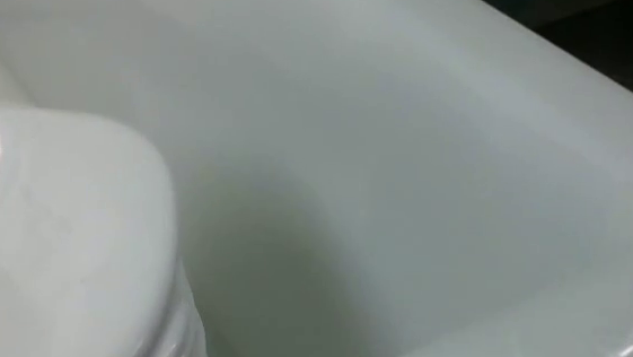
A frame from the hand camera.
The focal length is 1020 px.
Q1. How far back from the lens is the point at 472,333?
A1. around 5.5 inches

Q2. Range to the point at 249,286?
A2. around 11.8 inches

Q3. Is the point at 311,31 nearer than 20 inches to the camera or not?
A3. yes

Q4. The point at 448,159 or the point at 7,135: which one is nearer the camera?
A4. the point at 448,159

Q5. What depth does the camera see the point at 112,334 at?
A5. around 7.8 inches

